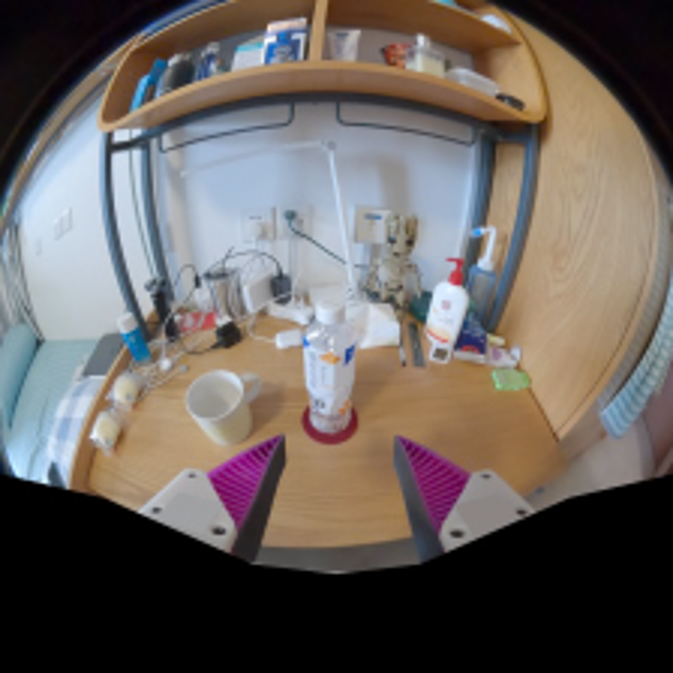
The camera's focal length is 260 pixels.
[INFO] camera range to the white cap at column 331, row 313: 26.0 centimeters
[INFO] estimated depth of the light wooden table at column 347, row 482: 31.0 centimeters
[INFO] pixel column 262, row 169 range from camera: 49.2 centimeters
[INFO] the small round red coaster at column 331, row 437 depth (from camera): 36.5 centimeters
